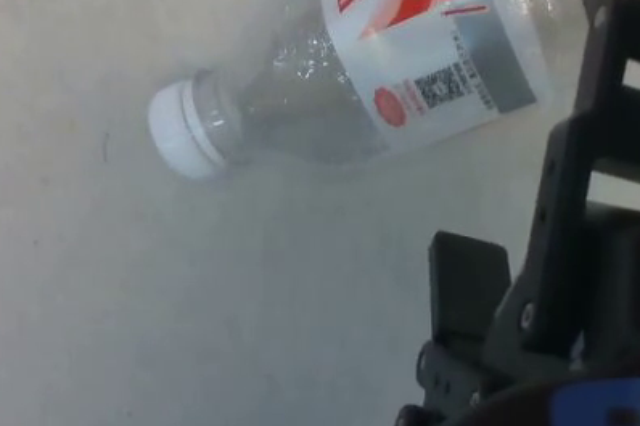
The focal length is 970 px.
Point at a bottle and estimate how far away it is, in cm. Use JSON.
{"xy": [439, 23], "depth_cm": 26.5}
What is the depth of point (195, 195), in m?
0.37
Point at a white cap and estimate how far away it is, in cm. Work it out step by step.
Location: (176, 126)
Edge pixels: (163, 90), (202, 178)
Size in the image = sqrt((202 - 163)**2 + (178 - 90)**2) = 96 px
Physical size ~ 3.0 cm
Distance = focal length * physical size / size in the image = 970 * 3.0 / 96 = 30.3 cm
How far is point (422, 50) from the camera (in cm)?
26.9
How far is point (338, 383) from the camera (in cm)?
44.3
